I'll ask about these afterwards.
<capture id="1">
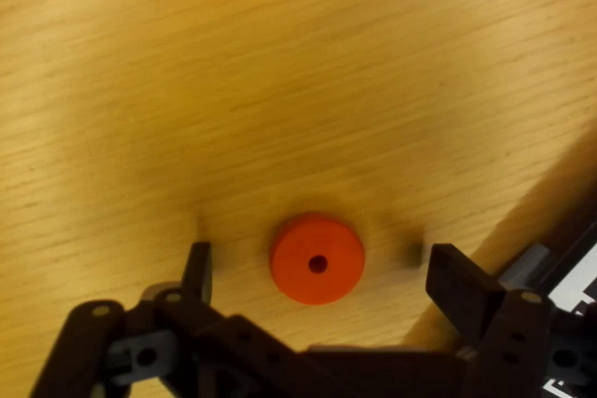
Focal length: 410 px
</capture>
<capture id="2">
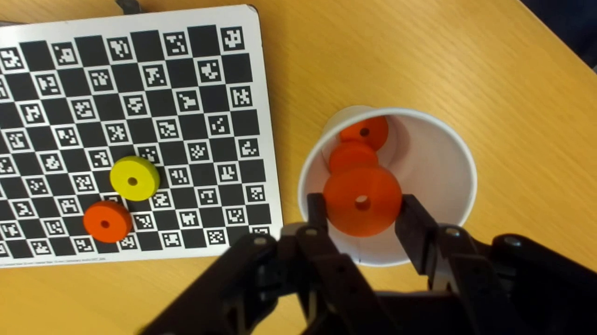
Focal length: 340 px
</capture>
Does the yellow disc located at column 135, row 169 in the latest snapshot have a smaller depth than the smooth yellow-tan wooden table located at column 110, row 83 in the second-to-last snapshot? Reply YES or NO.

NO.

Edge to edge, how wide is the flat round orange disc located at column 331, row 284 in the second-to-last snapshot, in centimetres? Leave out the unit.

3.6

